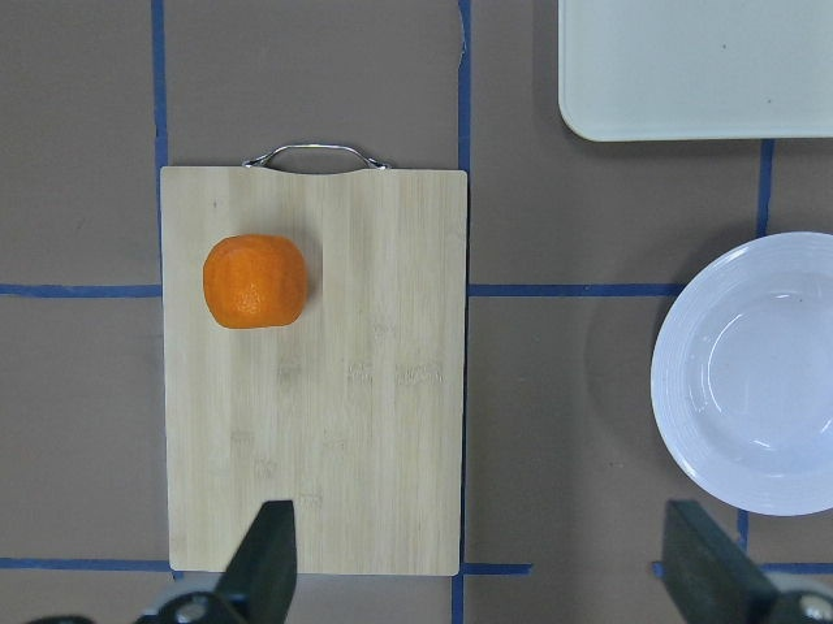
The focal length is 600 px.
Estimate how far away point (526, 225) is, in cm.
48.7
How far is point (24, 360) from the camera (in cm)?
50.2
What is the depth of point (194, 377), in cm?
49.3
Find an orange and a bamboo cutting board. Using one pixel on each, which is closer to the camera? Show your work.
Orange: at (253, 272), depth ≈ 41.0 cm
Bamboo cutting board: at (331, 412), depth ≈ 49.3 cm
Comparison: 41.0 < 49.3
Closer to the camera: orange
